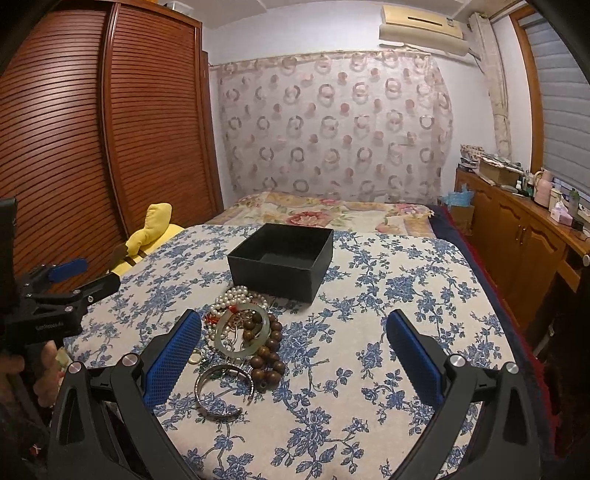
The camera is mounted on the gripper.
[request] Point to the bed.
[reply] [387, 295]
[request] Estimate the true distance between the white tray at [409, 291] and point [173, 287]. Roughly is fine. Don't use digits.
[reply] no white tray visible
